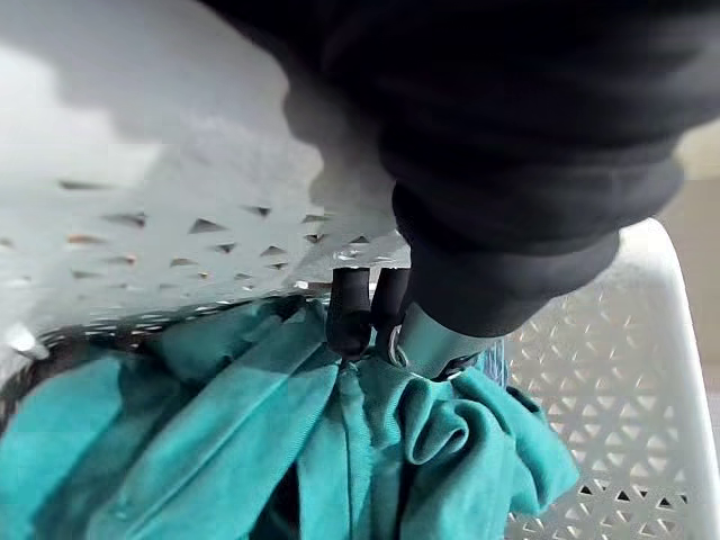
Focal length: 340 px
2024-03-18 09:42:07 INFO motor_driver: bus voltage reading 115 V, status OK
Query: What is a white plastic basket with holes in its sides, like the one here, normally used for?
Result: Holding or carrying laundry
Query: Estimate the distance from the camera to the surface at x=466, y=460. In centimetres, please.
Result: 10.4
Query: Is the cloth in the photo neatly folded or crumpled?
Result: Crumpled and bunched up
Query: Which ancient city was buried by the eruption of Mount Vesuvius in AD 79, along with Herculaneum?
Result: Pompeii
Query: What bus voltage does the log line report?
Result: 115 V
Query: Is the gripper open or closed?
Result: The gripper looks closed, pinching some fabric.
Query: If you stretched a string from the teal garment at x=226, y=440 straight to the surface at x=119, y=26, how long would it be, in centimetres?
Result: 10.1
